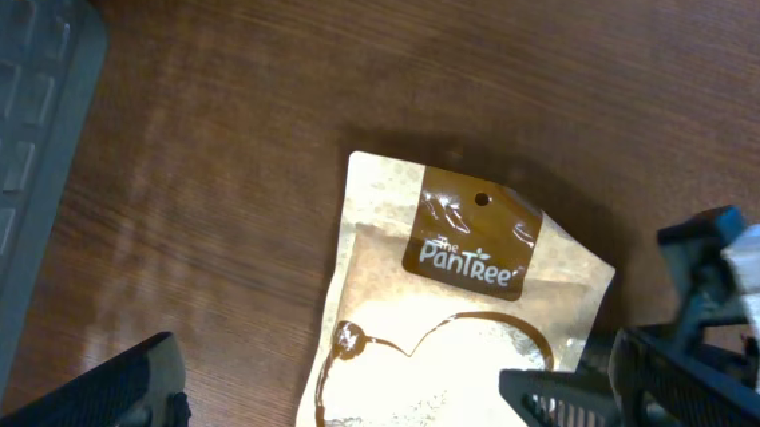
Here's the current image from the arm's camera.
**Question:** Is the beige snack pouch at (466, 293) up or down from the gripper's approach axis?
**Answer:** Down.

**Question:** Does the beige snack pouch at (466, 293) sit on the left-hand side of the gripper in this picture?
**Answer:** No.

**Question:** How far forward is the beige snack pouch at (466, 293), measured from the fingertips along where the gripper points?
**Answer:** 5in.

